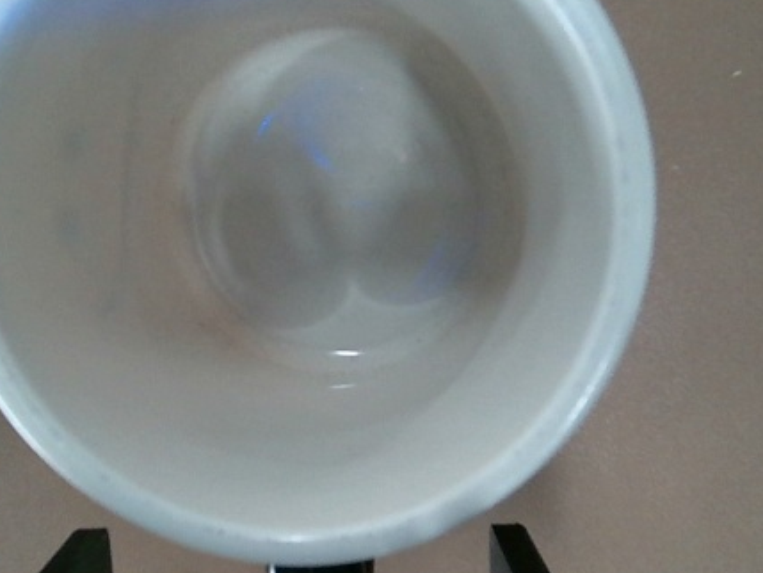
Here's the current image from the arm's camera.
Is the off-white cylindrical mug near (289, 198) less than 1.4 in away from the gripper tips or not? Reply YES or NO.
NO.
